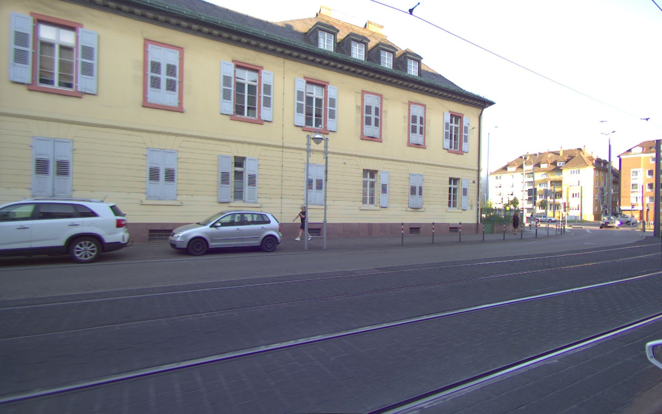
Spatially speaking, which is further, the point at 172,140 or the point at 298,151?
the point at 298,151

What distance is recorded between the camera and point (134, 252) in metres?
10.8

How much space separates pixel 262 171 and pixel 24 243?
9.07 m

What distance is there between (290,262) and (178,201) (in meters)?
7.26

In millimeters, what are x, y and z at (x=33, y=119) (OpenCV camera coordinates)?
(-10577, -3047, 11955)

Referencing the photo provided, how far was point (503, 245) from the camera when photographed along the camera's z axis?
15.2 m

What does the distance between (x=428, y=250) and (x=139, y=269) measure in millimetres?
9538

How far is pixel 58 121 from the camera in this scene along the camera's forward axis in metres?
12.3

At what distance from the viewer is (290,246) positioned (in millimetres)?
13159

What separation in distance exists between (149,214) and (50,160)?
12.0 ft

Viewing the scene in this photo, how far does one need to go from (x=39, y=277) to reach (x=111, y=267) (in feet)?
4.99

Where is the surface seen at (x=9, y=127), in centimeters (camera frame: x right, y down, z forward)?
(-1112, -269, 1164)

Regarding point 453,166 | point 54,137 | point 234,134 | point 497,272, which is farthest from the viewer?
point 453,166

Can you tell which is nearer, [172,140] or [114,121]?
[114,121]

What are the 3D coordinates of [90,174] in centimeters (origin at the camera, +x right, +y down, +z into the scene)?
(-915, -127, 1279)

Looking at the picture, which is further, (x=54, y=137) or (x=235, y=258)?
(x=54, y=137)

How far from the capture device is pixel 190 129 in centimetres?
1445

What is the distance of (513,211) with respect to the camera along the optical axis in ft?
79.8

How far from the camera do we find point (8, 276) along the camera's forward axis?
726cm

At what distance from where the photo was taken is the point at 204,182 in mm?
14844

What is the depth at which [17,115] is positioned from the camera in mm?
11747

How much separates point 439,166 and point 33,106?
2022 centimetres

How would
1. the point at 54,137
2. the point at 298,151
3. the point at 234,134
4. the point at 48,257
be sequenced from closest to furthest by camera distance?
the point at 48,257 < the point at 54,137 < the point at 234,134 < the point at 298,151
